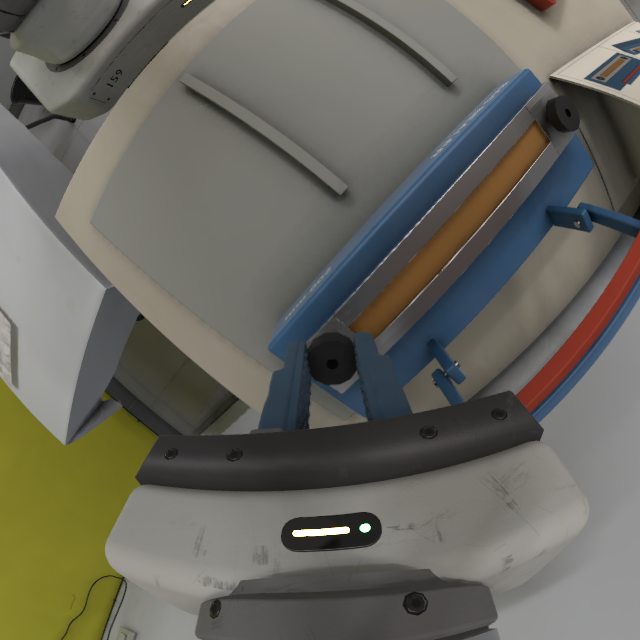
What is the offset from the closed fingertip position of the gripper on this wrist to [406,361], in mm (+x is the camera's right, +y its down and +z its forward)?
(62, 15, 58)

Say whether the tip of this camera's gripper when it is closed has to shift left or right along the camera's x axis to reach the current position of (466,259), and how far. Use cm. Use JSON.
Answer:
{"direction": "right", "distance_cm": 8.9}

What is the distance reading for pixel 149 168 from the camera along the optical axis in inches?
8.24

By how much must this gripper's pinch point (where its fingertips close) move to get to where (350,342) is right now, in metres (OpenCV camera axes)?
(0.010, -0.006, -0.010)

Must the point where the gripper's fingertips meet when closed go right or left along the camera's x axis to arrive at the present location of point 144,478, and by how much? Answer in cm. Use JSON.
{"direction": "left", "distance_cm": 5.5}

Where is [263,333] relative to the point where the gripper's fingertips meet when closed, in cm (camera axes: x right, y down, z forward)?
(-6.0, -0.6, 10.7)

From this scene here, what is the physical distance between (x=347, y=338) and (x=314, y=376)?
27 mm

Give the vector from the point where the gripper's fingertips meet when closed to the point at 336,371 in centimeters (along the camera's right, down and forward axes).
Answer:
(0.2, 0.9, -0.9)

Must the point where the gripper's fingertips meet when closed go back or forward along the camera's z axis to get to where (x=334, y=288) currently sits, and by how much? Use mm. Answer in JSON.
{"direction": "forward", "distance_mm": 36}

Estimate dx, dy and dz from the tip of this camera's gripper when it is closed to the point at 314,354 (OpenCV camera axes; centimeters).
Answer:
(-0.9, 0.0, -1.3)

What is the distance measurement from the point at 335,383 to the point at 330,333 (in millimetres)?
28

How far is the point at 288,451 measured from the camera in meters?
0.068

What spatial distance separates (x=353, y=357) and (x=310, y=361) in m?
0.023

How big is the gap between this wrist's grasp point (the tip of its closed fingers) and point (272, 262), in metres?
0.117

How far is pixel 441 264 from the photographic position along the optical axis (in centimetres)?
17.4

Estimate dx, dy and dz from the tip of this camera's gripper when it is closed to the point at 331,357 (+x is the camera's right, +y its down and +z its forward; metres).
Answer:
(-0.001, 0.001, -0.012)

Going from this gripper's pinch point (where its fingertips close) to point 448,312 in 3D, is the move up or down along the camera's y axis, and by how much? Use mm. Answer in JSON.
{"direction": "up", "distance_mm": 24}

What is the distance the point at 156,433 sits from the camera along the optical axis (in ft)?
4.202

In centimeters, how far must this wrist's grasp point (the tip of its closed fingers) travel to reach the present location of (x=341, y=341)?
1.7

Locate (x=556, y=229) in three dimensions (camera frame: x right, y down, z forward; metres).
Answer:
(0.261, -0.100, 0.231)
